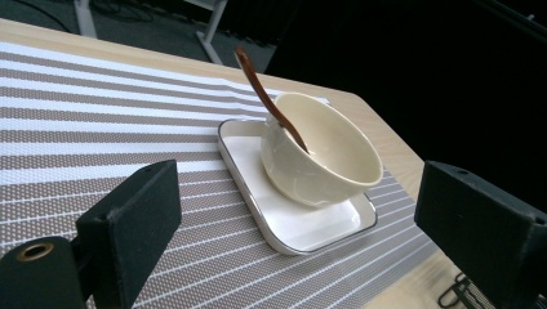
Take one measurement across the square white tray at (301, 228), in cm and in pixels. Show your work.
True span ≈ 14.3 cm
Edge pixels: (220, 151), (342, 238)
Apparent span = √((342 − 220)² + (238 − 151)²) = 150 px
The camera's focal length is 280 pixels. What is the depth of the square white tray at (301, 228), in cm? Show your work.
Distance = focal length × true span / apparent span = 280 × 14.3 / 150 = 26.7 cm
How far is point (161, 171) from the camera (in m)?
0.081
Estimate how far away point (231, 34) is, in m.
2.465
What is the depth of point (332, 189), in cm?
22.9
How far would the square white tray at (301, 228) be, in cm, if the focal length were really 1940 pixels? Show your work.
Distance = focal length × true span / apparent span = 1940 × 14.3 / 150 = 184.9 cm
